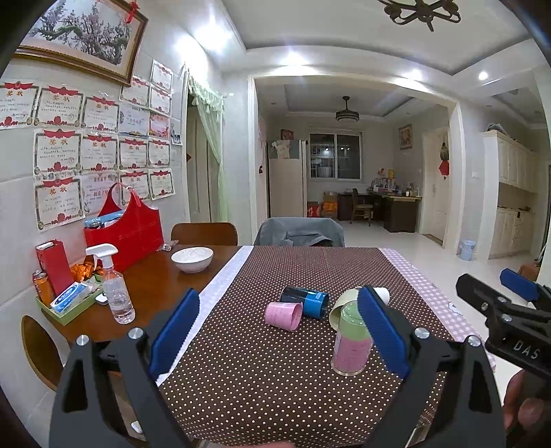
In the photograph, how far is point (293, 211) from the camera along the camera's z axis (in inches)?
167.99

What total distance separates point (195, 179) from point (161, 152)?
1.214m

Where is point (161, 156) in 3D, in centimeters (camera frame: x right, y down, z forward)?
(-82.9, -53.1, 130.5)

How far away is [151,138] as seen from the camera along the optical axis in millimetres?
1155

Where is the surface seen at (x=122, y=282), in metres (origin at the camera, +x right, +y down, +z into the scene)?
(-0.405, 0.138, 0.437)

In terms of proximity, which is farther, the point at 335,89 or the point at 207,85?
the point at 335,89

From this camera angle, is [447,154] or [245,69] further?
[447,154]

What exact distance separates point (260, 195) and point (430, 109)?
362.4 cm

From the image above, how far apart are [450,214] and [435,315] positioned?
127.26 inches

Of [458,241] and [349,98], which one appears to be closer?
[458,241]

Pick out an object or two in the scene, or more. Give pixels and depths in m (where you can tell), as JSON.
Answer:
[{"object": "brown dotted cloth", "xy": [276, 379], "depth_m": 0.308}, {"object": "white bowl", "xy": [192, 259]}, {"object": "red bag", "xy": [127, 231], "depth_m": 0.770}, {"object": "pale green cup", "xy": [339, 308]}, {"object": "grey jacket", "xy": [300, 233], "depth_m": 1.240}, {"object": "pink cup", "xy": [284, 315], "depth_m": 0.432}]

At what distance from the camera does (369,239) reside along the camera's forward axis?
133.55 inches

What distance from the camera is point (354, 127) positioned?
4740mm

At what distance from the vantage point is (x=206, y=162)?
2487 mm

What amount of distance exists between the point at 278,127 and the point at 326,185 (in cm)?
188.9

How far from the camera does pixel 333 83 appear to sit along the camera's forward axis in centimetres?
235.5

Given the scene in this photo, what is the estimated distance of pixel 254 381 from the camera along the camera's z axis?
30.5 centimetres

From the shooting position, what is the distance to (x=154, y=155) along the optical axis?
122.8 centimetres
